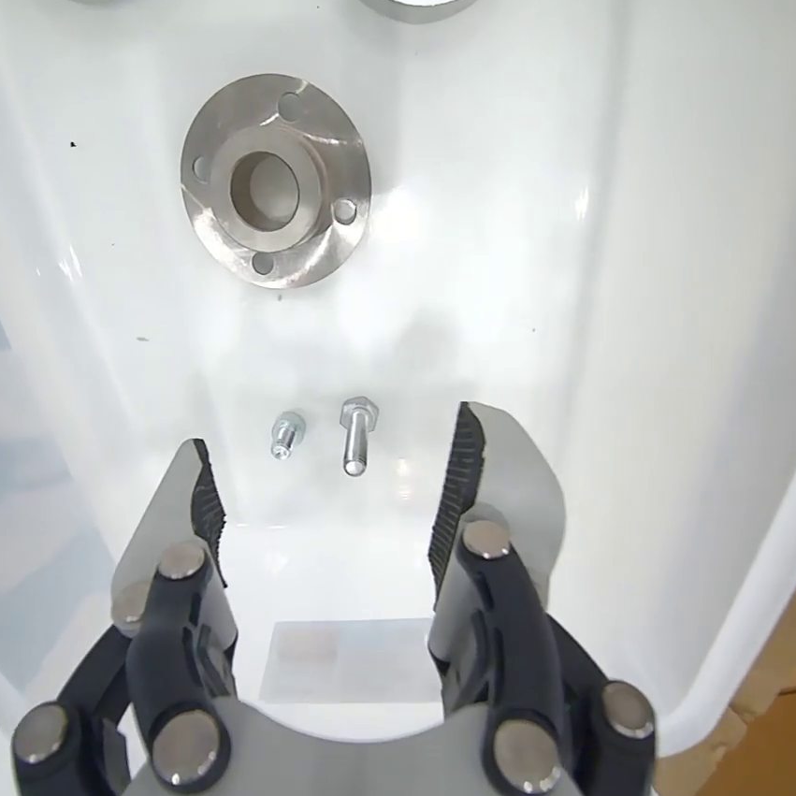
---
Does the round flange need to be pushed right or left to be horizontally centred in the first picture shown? right
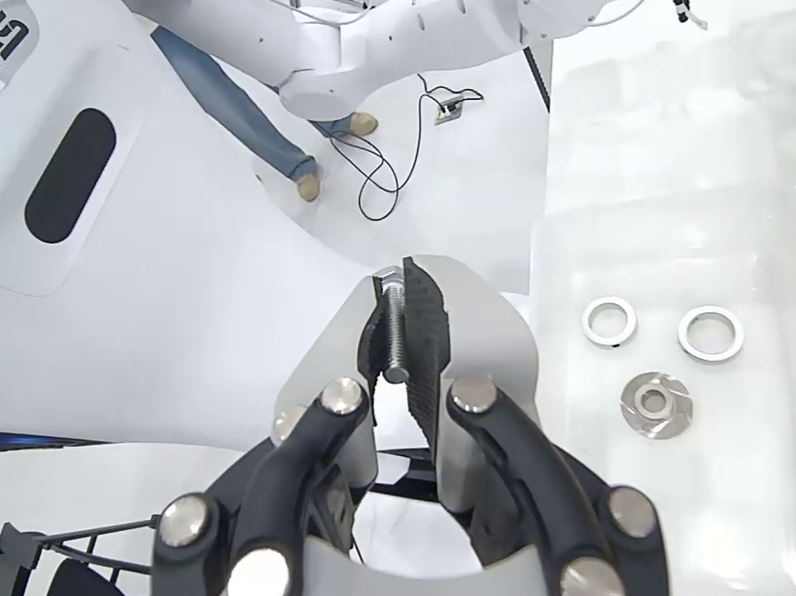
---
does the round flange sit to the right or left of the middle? right
